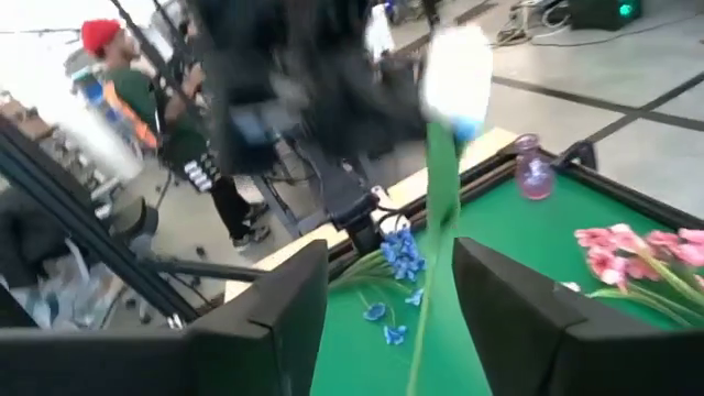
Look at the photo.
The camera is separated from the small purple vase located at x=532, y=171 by 577 mm.
